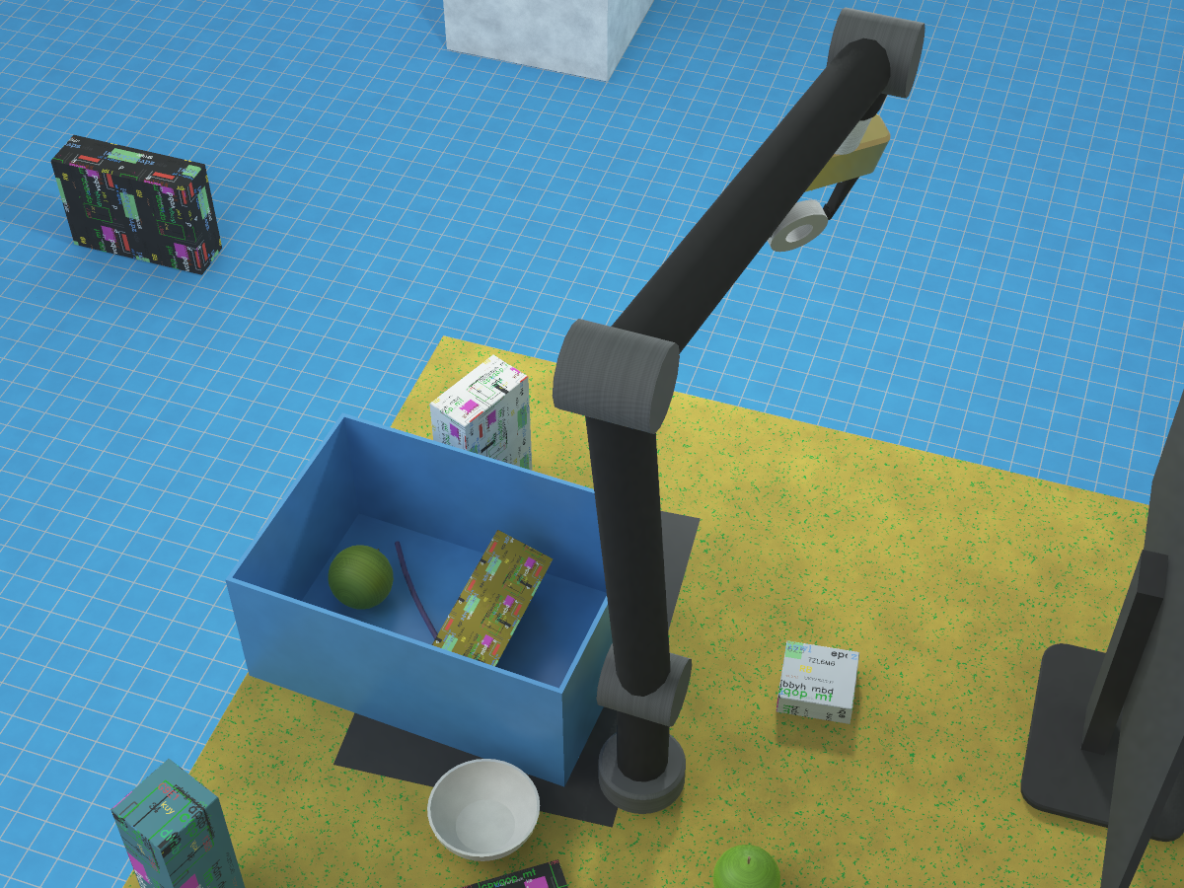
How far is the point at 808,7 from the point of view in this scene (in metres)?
4.27

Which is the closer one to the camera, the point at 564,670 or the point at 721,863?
the point at 721,863

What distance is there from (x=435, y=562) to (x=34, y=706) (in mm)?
1143

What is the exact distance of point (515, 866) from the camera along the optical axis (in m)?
1.80

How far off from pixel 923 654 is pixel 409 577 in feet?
1.94

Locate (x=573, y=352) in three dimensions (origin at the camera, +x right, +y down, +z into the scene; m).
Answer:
(-0.013, -0.066, 1.290)

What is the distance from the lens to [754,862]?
1.74 metres

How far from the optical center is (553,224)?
372.7 centimetres

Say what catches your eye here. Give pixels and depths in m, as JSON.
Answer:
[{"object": "bowl", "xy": [483, 809], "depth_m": 1.846}, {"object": "box", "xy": [818, 682], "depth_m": 1.924}]

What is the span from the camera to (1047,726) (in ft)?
6.25

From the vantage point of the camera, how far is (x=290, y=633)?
186.9 cm

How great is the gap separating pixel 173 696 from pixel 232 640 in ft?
0.46

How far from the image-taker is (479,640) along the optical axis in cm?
189.2

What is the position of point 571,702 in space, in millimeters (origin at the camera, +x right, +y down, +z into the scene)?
(-20, 261, 1792)

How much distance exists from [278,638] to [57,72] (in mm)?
2621

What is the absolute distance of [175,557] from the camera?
311.5 centimetres

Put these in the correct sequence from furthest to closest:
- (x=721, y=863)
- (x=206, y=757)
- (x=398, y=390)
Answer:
1. (x=398, y=390)
2. (x=206, y=757)
3. (x=721, y=863)

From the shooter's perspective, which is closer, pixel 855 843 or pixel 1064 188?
pixel 855 843
